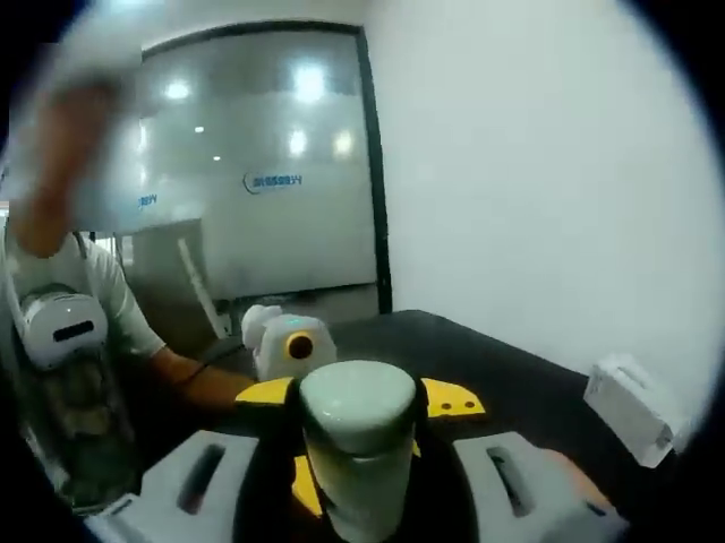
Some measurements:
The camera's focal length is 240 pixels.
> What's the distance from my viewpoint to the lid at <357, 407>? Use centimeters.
8.1 centimeters
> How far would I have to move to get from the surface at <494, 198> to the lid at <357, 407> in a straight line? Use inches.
20.9 inches
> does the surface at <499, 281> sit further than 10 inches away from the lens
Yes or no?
yes
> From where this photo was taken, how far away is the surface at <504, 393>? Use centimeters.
29.2 centimeters
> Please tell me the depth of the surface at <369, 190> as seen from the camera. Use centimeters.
99.2 centimeters
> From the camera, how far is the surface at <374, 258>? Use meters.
1.032 meters
